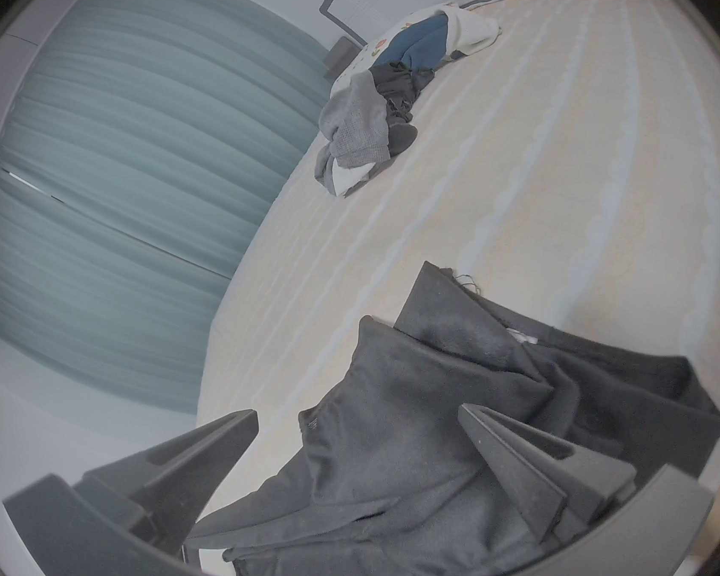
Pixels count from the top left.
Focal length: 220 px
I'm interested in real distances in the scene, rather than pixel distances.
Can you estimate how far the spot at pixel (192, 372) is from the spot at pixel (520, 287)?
238.0 cm
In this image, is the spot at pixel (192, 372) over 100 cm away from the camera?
yes
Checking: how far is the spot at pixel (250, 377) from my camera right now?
40.8 cm
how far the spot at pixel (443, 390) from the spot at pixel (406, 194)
21.8 cm
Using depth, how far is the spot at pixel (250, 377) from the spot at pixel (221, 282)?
130.5 cm
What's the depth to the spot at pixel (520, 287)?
12.7 cm
